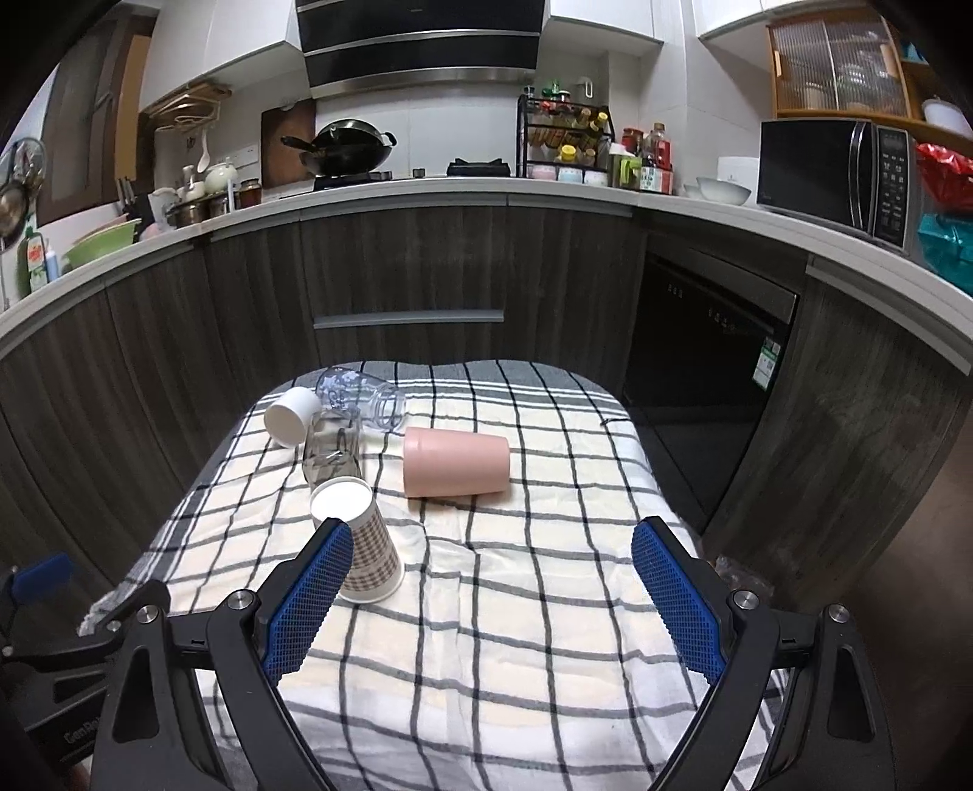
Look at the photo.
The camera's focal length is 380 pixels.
[request] Picture a shutter sliding down over the image from the top. Which gets covered first: the wok or the pink cup?
[reply] the wok
[request] Does the wok fail to be farther from the camera than the pink cup?
[reply] no
[request] If the photo is rotated 90 degrees clockwise, which ends up farther left: the pink cup or the wok?
[reply] the pink cup
[request] If they were matching objects, which would take up more pixels in this wrist-camera shot, the pink cup or the wok?
[reply] the pink cup
